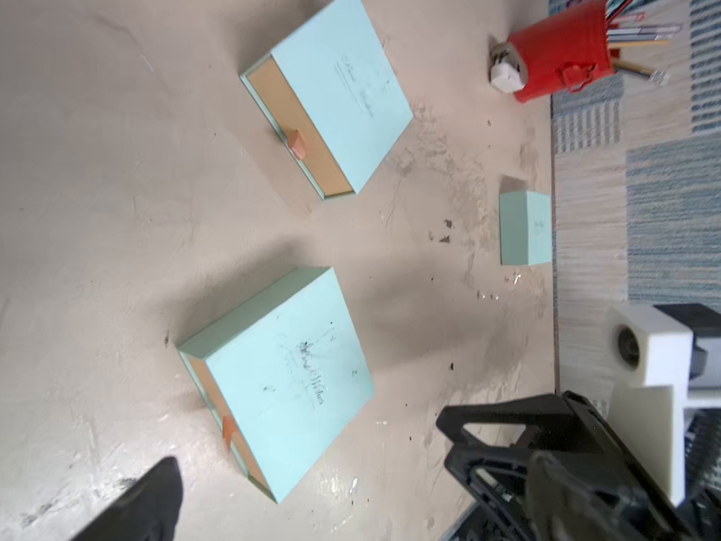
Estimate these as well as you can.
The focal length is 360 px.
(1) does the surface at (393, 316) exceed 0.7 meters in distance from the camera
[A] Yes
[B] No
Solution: B
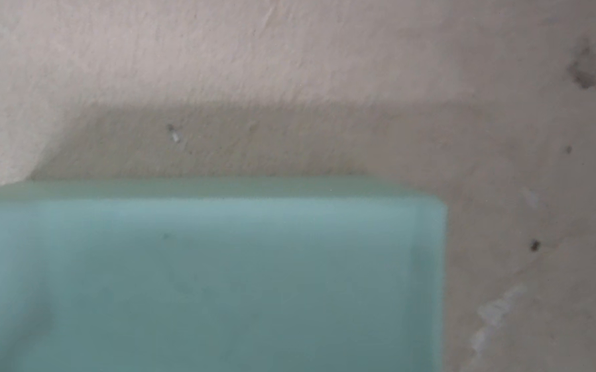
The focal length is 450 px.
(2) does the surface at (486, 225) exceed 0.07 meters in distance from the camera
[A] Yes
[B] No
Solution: A
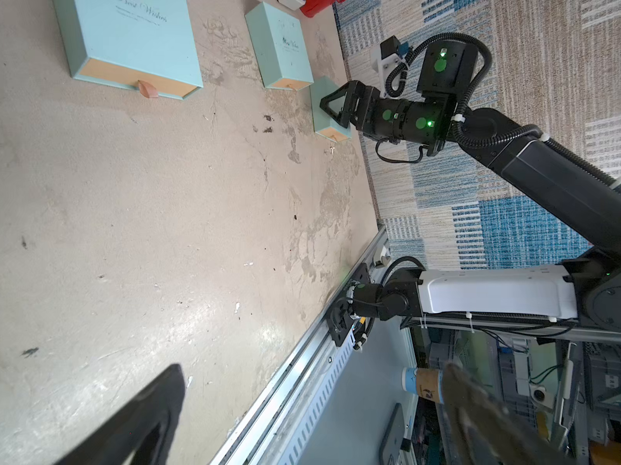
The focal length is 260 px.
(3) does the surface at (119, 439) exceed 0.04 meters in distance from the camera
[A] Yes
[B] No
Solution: A
